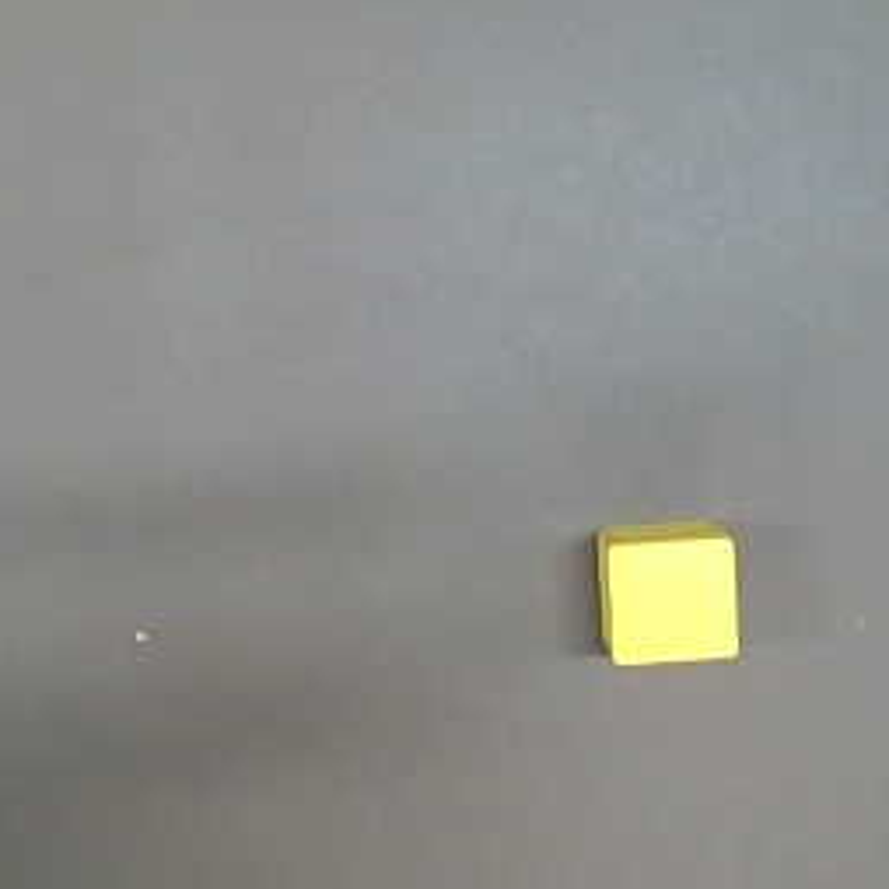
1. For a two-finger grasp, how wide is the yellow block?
2.0 inches.
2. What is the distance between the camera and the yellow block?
20.9 inches.
